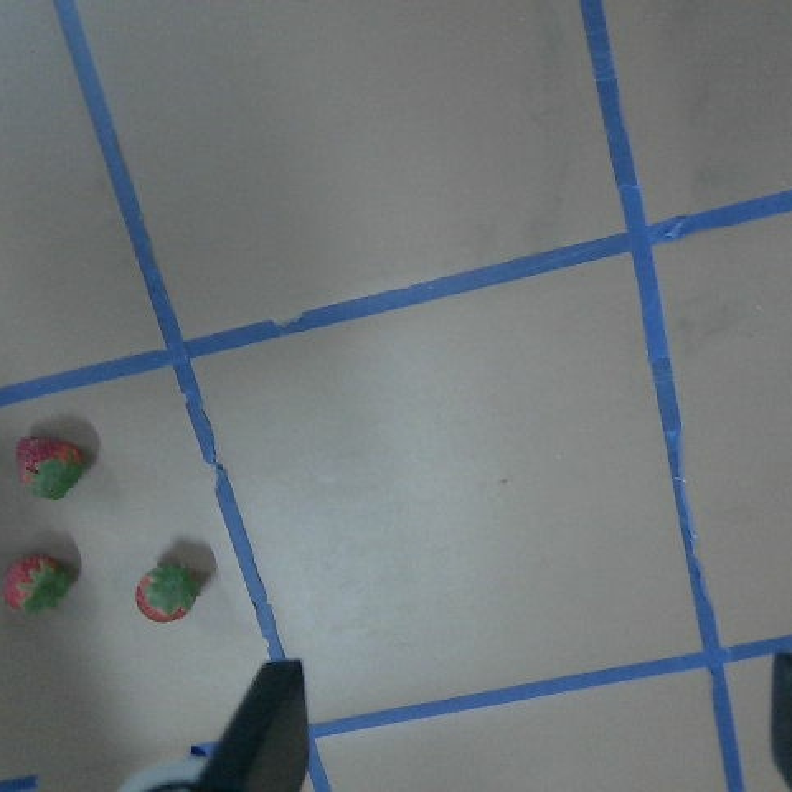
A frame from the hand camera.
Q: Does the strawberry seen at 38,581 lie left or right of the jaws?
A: Left, as far as I can tell.
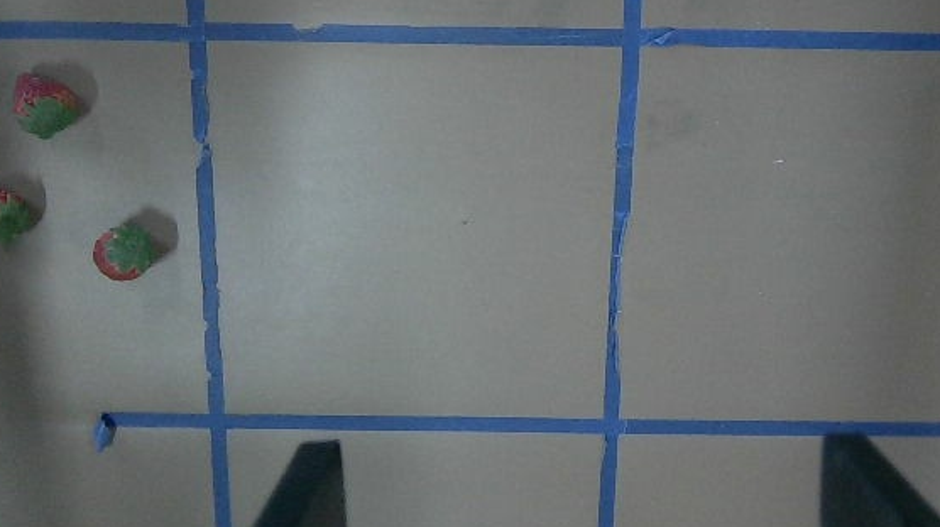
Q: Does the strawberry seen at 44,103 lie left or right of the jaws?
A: Left, as far as I can tell.
